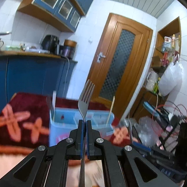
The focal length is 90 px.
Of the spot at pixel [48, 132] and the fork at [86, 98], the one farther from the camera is the spot at pixel [48, 132].
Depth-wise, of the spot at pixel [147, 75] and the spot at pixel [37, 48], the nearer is the spot at pixel [37, 48].
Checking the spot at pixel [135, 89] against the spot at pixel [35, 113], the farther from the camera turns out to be the spot at pixel [135, 89].
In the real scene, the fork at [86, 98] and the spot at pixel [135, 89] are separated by 154 centimetres, point to point.
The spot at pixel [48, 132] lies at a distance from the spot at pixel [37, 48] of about 121 centimetres.
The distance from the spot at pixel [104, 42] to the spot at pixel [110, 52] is 21 centimetres.
